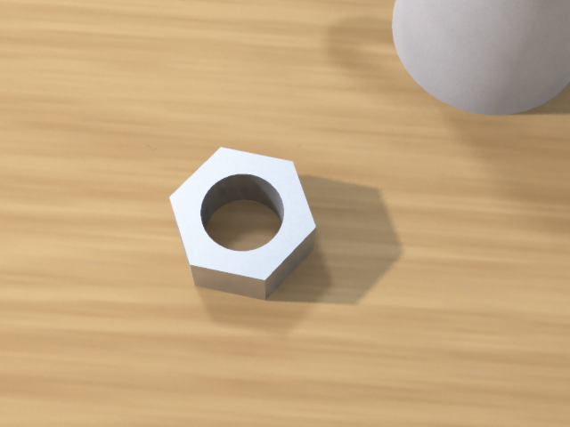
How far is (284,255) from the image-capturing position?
12.01 inches

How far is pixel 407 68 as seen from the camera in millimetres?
350

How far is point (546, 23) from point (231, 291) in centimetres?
12.1

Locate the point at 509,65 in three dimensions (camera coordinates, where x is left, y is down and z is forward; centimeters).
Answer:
(-6.8, -4.5, 31.5)

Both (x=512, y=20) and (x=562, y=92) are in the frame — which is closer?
(x=512, y=20)

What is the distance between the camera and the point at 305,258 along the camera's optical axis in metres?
0.33

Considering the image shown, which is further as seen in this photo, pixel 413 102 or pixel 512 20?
pixel 413 102

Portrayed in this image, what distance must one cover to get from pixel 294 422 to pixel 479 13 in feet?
0.42

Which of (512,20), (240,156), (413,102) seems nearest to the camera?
(512,20)

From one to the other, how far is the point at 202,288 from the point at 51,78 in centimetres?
9.0

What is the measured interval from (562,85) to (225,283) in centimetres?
12.9

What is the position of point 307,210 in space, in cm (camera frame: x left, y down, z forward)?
(-0.7, -0.1, 31.0)

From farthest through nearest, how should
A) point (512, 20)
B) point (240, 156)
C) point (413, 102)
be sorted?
point (413, 102) → point (240, 156) → point (512, 20)

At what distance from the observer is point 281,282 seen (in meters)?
0.32

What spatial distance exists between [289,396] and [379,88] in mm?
107

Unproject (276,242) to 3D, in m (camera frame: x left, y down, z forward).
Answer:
(0.002, 0.008, 0.307)

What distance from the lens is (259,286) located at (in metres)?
0.31

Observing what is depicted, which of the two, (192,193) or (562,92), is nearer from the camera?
(192,193)

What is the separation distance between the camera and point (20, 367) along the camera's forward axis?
31.3 cm

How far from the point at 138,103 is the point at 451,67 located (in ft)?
0.34

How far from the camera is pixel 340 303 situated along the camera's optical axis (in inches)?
12.65

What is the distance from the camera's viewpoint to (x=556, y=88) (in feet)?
1.12

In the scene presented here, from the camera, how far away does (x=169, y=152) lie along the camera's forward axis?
0.34 m
